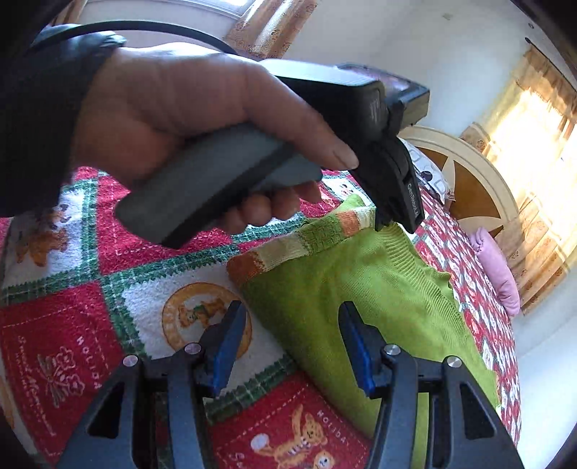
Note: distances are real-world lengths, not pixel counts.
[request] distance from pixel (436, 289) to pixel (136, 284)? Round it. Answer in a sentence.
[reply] The straight-line distance between pixel (436, 289) and pixel (136, 284) is 14 inches.
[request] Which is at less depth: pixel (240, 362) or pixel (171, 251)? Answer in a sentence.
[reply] Between pixel (171, 251) and pixel (240, 362), the nearer to the camera turns out to be pixel (240, 362).
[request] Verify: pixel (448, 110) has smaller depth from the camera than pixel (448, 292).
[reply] No
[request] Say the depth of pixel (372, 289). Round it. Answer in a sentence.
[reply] Pixel (372, 289) is at a depth of 7 inches.
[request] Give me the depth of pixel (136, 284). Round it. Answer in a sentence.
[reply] From the lens, pixel (136, 284) is about 4 inches away.
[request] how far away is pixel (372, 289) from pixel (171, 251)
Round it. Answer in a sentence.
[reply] The estimated distance from pixel (372, 289) to pixel (171, 251) is 6 inches.
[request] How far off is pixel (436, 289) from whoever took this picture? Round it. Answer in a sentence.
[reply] Measured from the camera, pixel (436, 289) is 11 inches away.
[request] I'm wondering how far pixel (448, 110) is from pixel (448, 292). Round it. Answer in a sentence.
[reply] A string stretched from pixel (448, 292) to pixel (448, 110) would measure 70 inches.
